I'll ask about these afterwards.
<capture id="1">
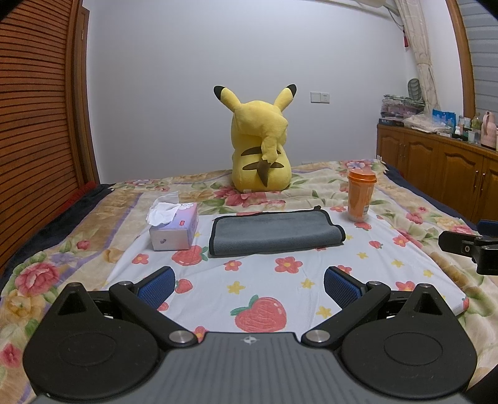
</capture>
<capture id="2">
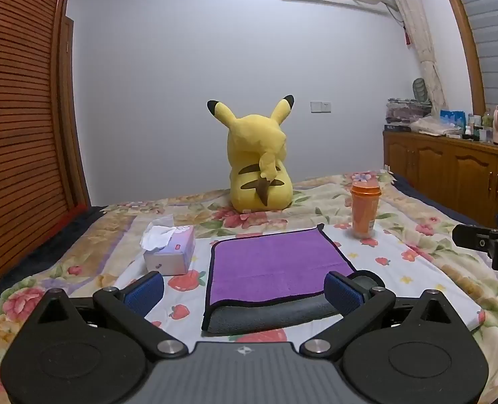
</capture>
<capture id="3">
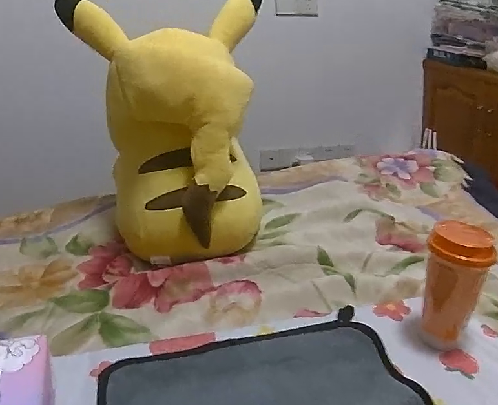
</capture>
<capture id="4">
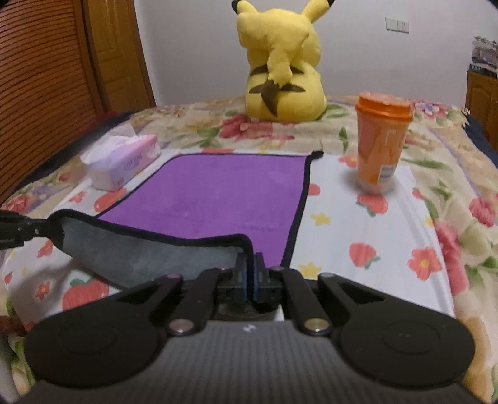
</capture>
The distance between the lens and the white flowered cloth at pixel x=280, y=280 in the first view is 15.9 inches.
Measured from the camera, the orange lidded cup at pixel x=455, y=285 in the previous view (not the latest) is 19.1 inches away.
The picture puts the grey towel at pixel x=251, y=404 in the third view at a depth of 16.2 inches.
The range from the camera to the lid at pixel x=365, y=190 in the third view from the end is 22.3 inches.
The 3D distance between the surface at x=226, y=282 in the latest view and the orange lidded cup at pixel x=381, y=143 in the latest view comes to 10.4 inches.
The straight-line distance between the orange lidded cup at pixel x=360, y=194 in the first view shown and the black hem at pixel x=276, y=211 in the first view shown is 9.5 inches.
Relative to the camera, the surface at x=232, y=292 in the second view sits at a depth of 17.0 inches.
